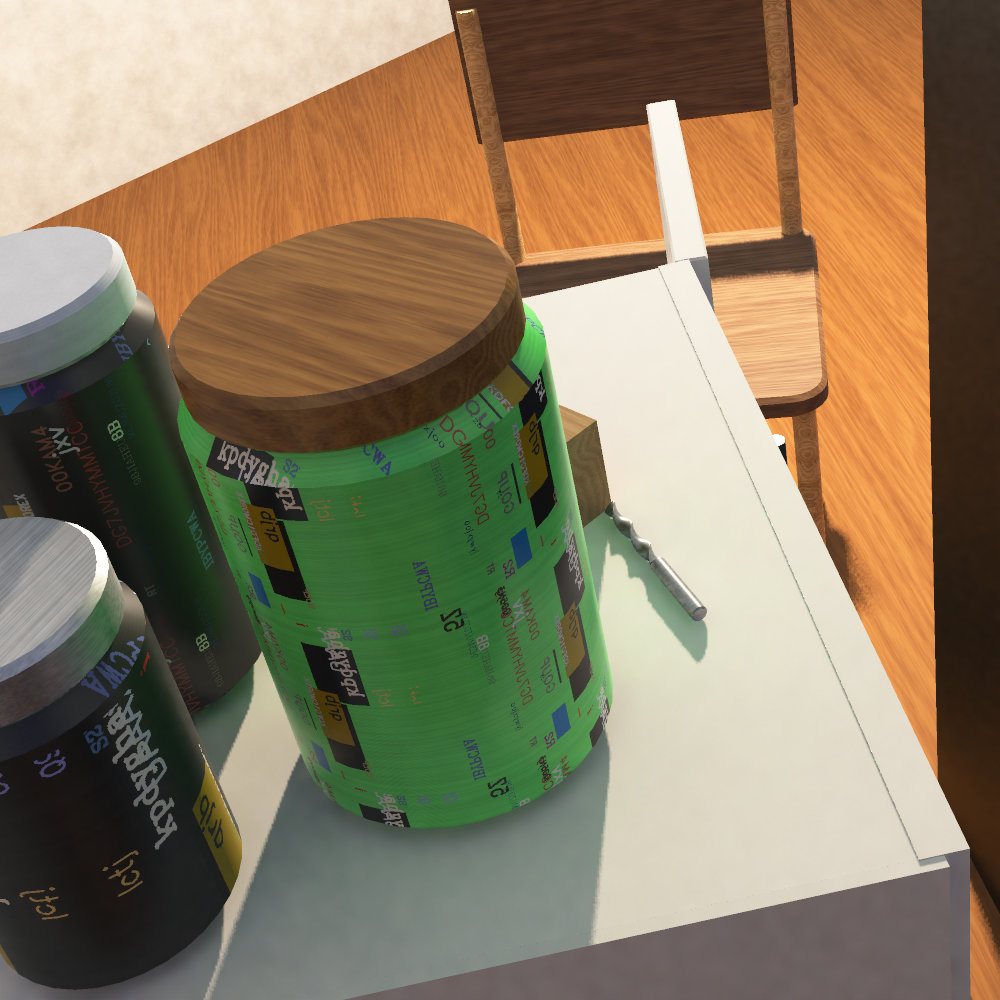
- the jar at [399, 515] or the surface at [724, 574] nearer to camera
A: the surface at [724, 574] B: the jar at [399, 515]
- B
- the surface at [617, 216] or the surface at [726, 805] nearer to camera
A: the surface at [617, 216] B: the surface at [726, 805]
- B
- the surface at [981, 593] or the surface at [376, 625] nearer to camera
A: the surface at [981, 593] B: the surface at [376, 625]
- B
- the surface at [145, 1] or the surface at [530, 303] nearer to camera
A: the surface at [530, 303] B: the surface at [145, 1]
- A
